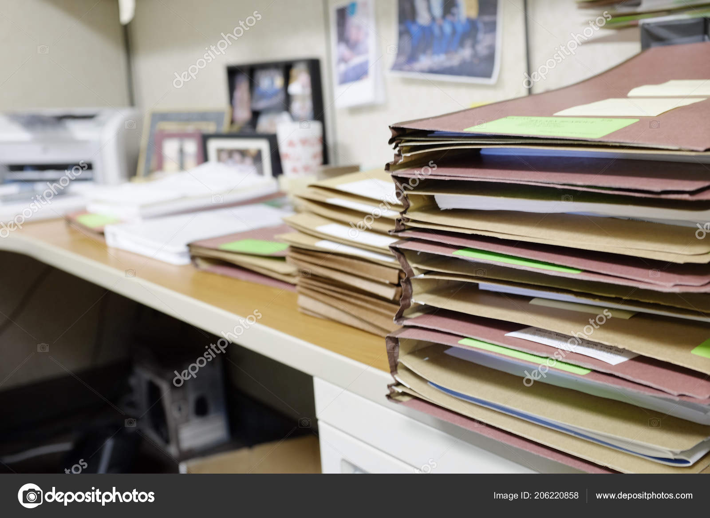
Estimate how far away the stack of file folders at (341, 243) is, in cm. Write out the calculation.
Edge pixels: (377, 169), (377, 335)
Physical size ≈ 18.5 cm
Size in pixels = 335 - 169 = 166 px
Focal length ≈ 640 px
Distance from the camera = focal length · physical size / size in pixels = 640 · 18.5 / 166 = 71.3 cm
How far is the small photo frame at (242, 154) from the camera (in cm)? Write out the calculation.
Edge pixels: (203, 154), (279, 154)
Physical size ≈ 18.2 cm
Size in pixels = 279 - 203 = 76 px
Distance from the camera = focal length · physical size / size in pixels = 640 · 18.2 / 76 = 153.3 cm
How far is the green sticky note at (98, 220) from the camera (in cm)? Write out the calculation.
Edge pixels: (77, 215), (116, 222)
Physical size ≈ 7.9 cm
Size in pixels = √((116 - 77)² + (222 - 215)²) = 40 px
Distance from the camera = focal length · physical size / size in pixels = 640 · 7.9 / 40 = 126.4 cm
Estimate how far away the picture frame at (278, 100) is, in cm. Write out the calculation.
Edge pixels: (226, 67), (328, 161)
Physical size ≈ 33.7 cm
Size in pixels = √((328 - 226)² + (161 - 67)²) = 139 px
Distance from the camera = focal length · physical size / size in pixels = 640 · 33.7 / 139 = 155.2 cm
